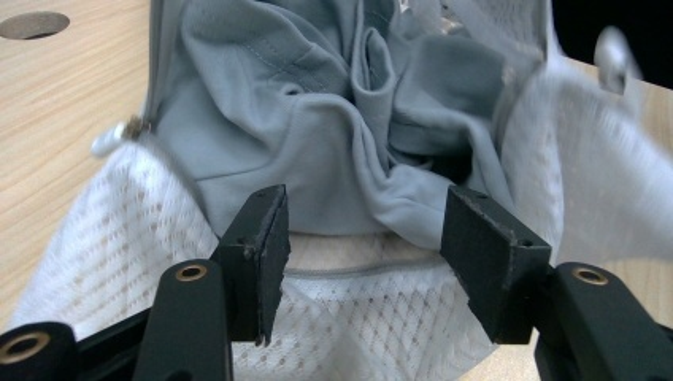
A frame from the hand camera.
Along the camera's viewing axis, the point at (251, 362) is 4 inches out.
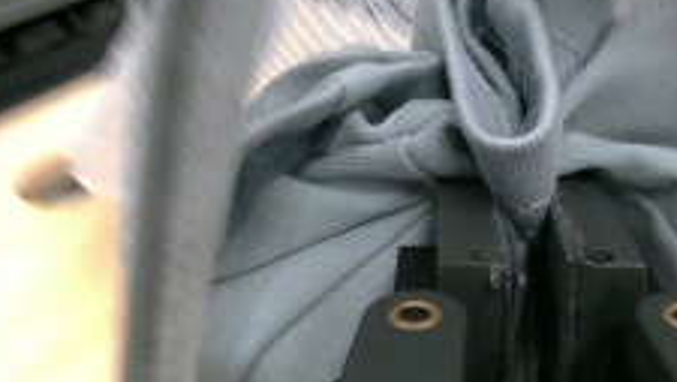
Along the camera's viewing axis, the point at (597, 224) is 3 inches out.
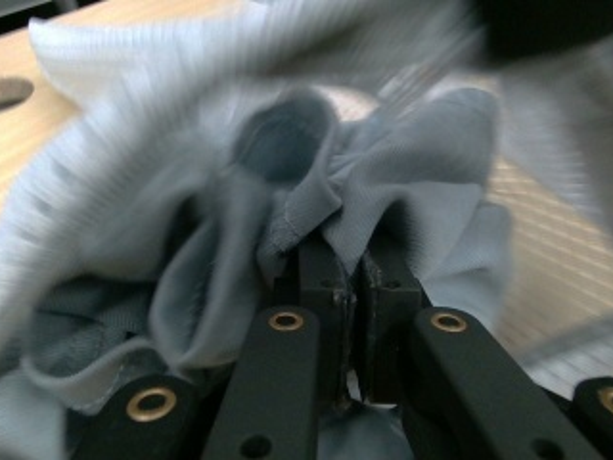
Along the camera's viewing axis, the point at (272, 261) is 4 inches out.
